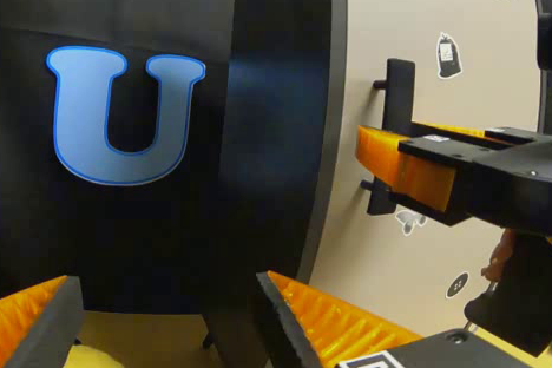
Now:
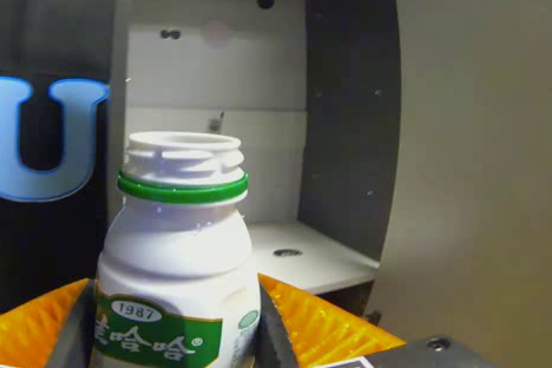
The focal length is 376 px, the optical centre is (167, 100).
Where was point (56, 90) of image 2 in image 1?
[152, 66]
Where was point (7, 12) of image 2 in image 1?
out of view
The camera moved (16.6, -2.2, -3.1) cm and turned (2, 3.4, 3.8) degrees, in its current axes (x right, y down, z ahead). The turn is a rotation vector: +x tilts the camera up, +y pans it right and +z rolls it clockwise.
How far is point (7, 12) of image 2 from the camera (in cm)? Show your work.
Same point in image 1: out of view, so can't triangulate
Depth ≈ 78.3 cm
